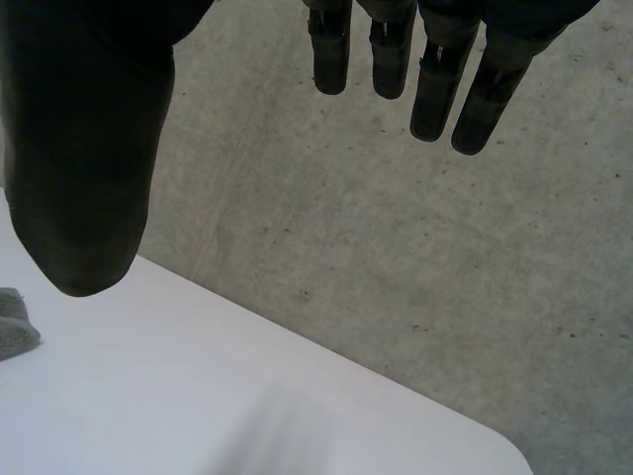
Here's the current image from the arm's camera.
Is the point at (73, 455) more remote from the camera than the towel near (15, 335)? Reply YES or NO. NO.
